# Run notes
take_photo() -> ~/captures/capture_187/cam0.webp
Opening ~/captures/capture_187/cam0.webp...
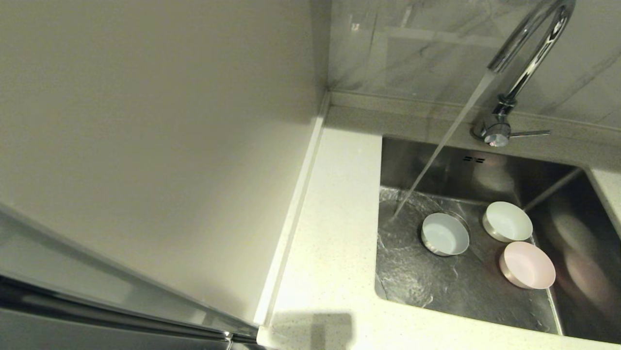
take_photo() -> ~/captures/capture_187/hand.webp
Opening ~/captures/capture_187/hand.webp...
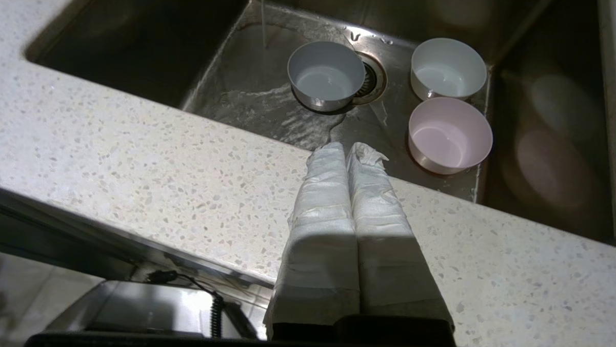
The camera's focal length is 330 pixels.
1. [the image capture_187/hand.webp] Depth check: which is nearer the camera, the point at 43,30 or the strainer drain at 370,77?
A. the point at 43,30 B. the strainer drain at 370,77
A. the point at 43,30
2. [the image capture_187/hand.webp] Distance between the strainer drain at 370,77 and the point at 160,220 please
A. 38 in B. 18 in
B. 18 in
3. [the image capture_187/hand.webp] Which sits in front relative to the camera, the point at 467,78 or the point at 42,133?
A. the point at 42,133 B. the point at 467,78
A. the point at 42,133
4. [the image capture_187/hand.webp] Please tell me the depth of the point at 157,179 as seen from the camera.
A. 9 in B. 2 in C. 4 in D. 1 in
A. 9 in
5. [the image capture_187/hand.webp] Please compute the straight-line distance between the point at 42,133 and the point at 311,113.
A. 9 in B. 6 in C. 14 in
C. 14 in
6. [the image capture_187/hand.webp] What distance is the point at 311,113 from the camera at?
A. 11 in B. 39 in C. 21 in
C. 21 in
